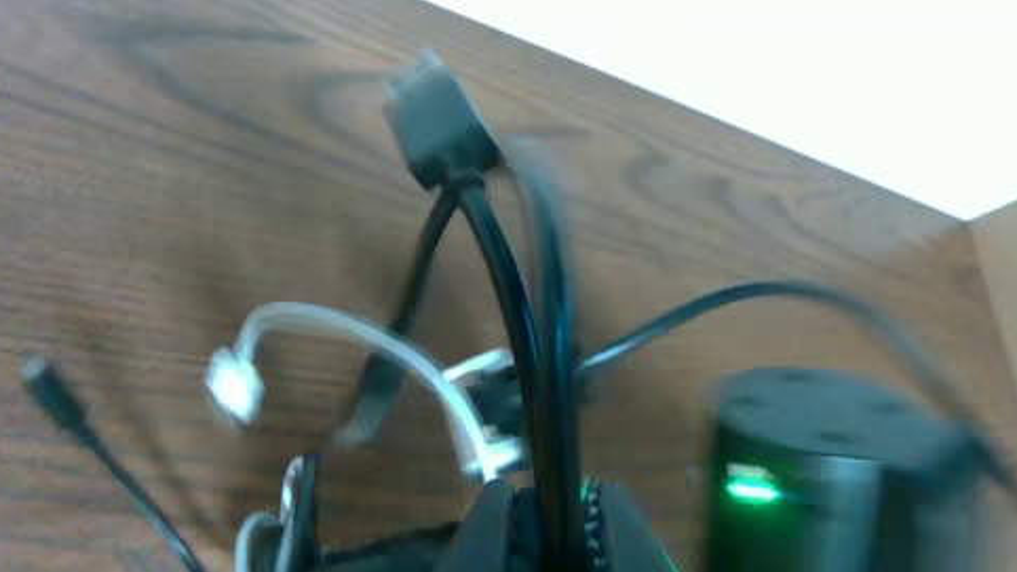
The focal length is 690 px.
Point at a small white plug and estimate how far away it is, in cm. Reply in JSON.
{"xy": [235, 383], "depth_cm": 31.2}
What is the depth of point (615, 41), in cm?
51.7
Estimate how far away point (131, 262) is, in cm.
30.6
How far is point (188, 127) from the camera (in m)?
0.341
